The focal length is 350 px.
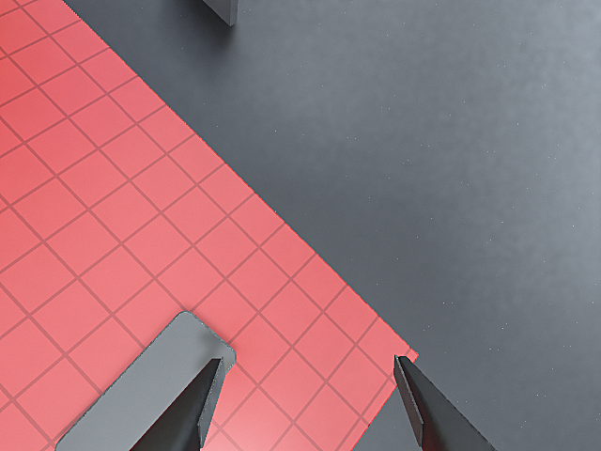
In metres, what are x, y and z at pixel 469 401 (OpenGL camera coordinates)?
(0.644, -0.673, -1.341)

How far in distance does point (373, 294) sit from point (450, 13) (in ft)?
5.466

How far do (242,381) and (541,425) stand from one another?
1561 mm

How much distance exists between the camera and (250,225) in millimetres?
407

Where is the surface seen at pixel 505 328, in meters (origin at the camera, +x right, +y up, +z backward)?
(0.858, -0.430, -1.466)

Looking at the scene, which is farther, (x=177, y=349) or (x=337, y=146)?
(x=337, y=146)

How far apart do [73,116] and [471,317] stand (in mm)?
1511

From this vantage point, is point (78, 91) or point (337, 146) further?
point (337, 146)

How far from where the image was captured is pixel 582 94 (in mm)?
2011

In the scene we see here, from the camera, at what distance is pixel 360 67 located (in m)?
1.710

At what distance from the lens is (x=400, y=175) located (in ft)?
5.173

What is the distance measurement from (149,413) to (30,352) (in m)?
0.124

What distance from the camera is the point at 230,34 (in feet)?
5.251

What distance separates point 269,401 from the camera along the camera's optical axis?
0.357 m

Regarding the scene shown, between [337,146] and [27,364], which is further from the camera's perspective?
[337,146]

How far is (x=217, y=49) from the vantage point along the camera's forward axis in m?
1.561

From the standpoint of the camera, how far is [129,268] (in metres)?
0.365
